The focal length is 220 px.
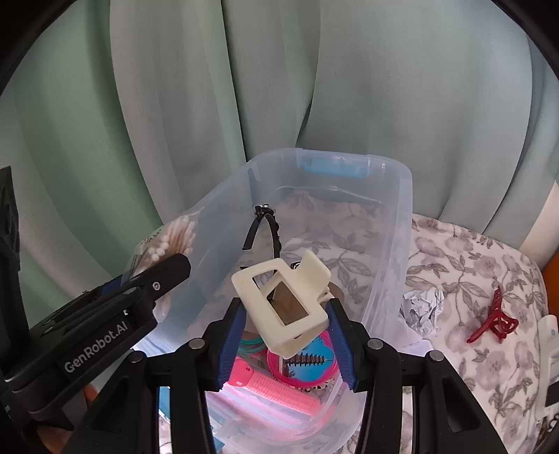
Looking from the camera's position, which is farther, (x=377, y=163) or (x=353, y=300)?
(x=353, y=300)

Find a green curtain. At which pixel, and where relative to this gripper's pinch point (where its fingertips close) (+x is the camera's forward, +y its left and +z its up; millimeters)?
(384, 87), offset (79, -136, 252)

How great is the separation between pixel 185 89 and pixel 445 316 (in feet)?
1.574

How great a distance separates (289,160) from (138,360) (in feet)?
0.972

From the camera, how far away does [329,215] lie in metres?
0.337

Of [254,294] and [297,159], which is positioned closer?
[254,294]

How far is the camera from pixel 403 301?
196 mm

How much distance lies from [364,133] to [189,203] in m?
0.303

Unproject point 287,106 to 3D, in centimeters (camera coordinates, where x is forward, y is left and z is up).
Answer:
(29.8, -0.6, 22.8)

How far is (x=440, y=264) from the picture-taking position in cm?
28.9

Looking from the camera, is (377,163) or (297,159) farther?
(297,159)

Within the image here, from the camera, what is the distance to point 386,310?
0.345 feet

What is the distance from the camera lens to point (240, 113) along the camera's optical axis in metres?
0.297

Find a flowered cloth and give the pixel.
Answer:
(471,272)

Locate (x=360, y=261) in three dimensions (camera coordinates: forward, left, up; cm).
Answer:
(33.1, -12.5, -2.5)

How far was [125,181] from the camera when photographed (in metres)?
0.250

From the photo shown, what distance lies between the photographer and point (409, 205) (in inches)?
6.45

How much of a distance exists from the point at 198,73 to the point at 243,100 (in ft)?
0.303

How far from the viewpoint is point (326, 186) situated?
0.296 metres
